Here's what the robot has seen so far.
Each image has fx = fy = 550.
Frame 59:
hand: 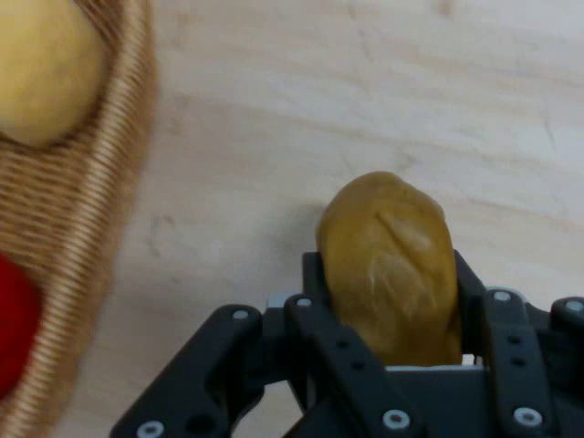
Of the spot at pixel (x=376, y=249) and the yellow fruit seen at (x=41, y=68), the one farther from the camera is the yellow fruit seen at (x=41, y=68).
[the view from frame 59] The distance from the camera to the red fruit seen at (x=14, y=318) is 0.243 m.
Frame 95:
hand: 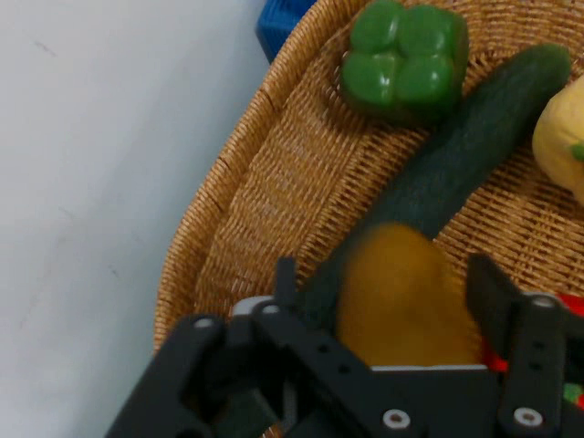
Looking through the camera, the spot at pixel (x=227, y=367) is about 0.136 m away.
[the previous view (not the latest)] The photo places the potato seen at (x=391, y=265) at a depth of 0.162 m.
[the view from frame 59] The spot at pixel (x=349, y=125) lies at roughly 0.280 m from the camera.
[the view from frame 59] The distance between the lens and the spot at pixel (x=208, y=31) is 0.306 m.
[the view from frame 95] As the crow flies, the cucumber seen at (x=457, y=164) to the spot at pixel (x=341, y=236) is 0.080 m.
